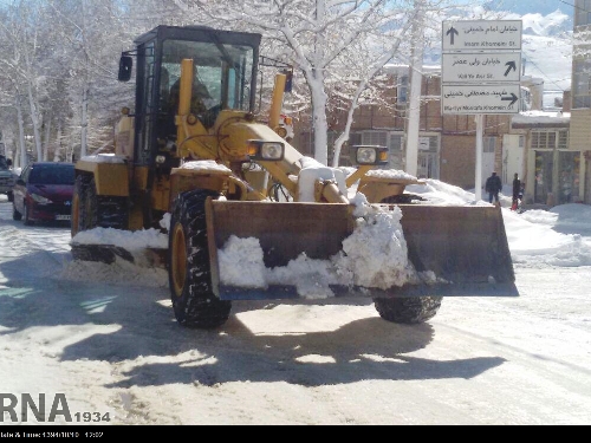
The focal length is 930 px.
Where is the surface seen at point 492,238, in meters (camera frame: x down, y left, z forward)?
(0.15, -1.81, 8.55)

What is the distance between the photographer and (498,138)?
52.4m

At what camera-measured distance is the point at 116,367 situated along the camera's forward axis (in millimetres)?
7135

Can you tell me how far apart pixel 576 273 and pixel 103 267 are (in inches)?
270

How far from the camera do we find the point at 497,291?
8.24m

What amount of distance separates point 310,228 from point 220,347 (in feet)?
4.16

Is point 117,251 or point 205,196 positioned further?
point 117,251

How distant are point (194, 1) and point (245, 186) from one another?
1119 cm

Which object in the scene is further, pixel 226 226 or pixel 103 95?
pixel 103 95

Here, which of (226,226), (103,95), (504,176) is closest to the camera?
(226,226)

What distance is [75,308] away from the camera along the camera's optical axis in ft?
31.6

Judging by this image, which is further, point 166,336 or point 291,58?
point 291,58

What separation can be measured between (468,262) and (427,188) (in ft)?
60.2

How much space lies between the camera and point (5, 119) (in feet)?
192

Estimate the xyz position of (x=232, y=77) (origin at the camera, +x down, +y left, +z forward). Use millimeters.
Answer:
(-1797, 788, 11613)

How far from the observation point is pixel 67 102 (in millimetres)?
48028

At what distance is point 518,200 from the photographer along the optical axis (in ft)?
118

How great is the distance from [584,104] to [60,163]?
24066mm

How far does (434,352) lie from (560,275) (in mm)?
6158

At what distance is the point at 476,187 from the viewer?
15097 mm

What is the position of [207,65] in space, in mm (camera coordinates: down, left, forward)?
(-1936, 1093, 11570)

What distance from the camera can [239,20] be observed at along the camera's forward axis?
1820cm

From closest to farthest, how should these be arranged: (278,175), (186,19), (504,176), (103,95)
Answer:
(278,175) → (186,19) → (103,95) → (504,176)
